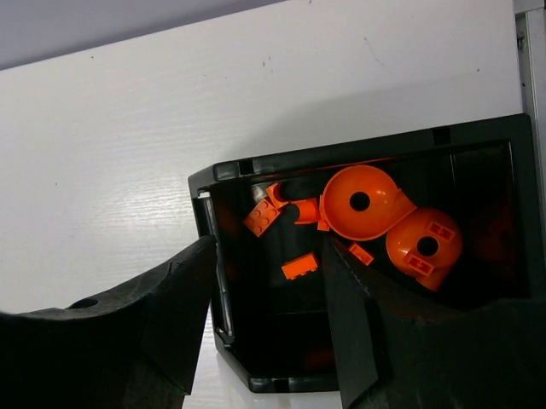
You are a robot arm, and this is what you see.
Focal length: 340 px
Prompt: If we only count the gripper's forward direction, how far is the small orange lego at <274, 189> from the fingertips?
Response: approximately 70 millimetres

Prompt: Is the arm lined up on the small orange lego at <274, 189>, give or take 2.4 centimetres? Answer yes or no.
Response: no

